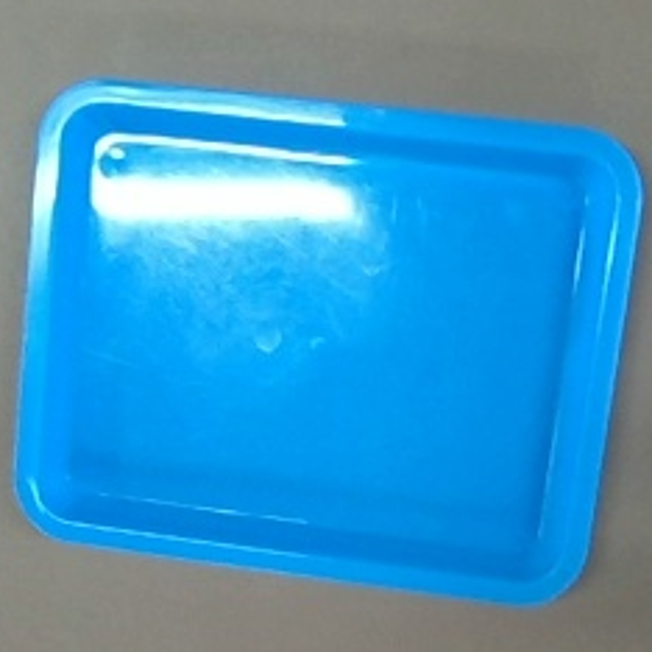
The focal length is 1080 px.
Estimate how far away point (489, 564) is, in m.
0.625
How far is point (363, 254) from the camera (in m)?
0.620
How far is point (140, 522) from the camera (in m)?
0.640
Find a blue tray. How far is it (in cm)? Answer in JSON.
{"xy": [324, 558], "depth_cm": 62.2}
